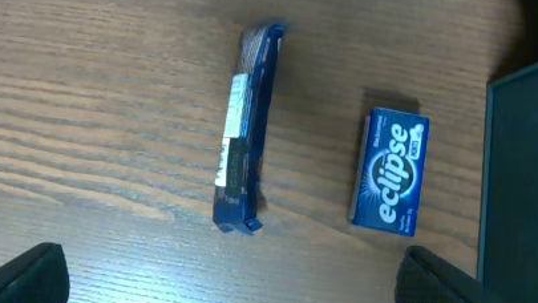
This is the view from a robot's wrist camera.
forward distance from fingertips along the gripper's axis to the blue Eclipse gum pack located at (x=392, y=158): 16 cm
the blue Eclipse gum pack located at (x=392, y=158) horizontal side vs hand: Right
end effector tip to the dark blue foil snack pack located at (x=239, y=172) distance: 17 cm
